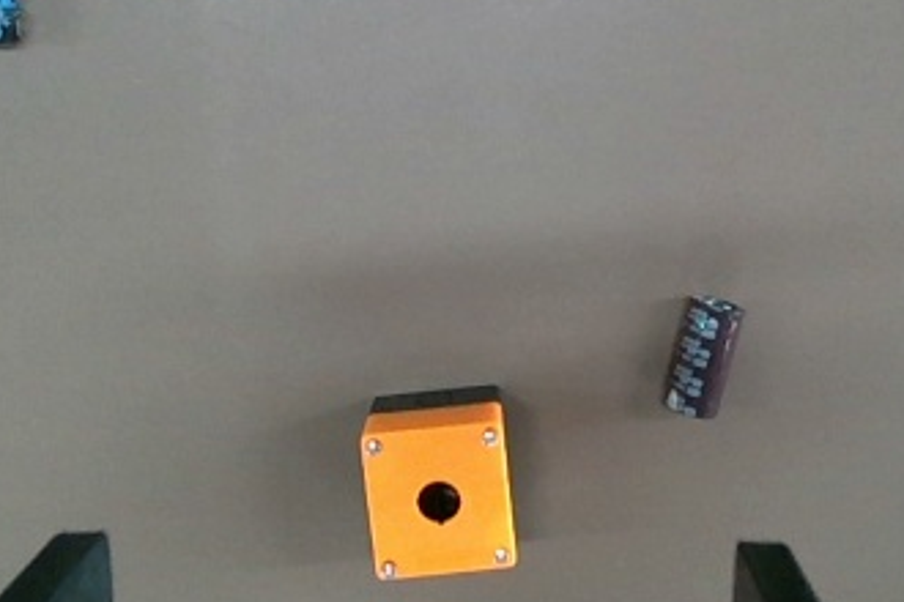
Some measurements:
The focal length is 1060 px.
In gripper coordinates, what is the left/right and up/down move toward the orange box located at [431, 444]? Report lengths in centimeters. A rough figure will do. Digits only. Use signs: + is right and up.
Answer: (-2, -11)
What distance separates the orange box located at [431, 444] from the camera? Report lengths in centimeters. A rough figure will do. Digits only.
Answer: 53
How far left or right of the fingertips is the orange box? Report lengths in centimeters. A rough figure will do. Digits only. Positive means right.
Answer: -2
